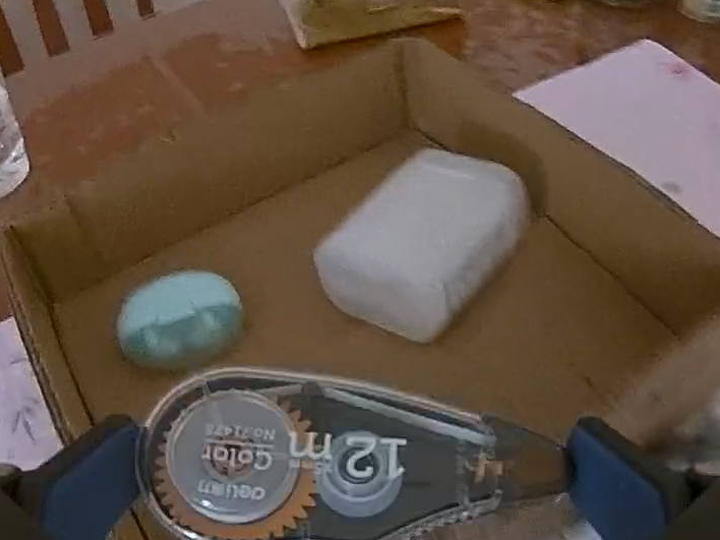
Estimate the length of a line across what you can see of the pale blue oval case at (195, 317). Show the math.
Real span ≈ 5.9 cm
Edges: (117, 338), (242, 305)
Apparent span = √((242 - 117)² + (338 - 305)²) = 129 px
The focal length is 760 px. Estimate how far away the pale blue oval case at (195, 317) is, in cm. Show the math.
Depth = focal length · real span / apparent span = 760 · 5.9 / 129 = 34.8 cm
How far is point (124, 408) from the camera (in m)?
0.324
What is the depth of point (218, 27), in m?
0.607
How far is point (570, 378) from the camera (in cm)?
31.2
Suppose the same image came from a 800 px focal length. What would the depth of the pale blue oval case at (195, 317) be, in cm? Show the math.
Depth = focal length · real span / apparent span = 800 · 5.9 / 129 = 36.6 cm
